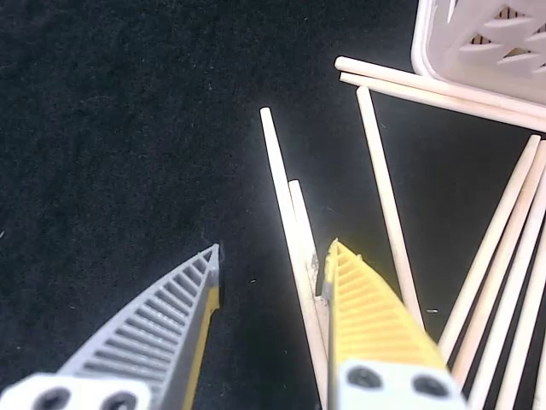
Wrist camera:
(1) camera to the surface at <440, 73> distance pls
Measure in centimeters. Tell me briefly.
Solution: Roughly 18cm.
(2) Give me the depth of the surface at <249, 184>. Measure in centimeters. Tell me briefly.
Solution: Maybe 17cm.
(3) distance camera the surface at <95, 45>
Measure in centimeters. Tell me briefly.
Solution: 19cm from the camera.
